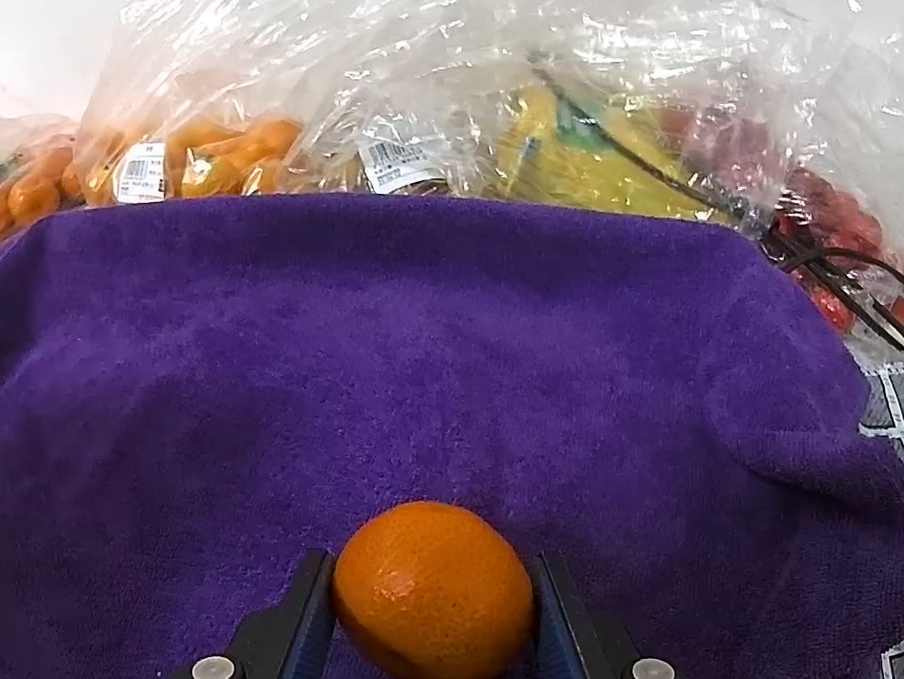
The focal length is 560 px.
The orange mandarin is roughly 39 millimeters across.
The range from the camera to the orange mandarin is 95 millimeters.
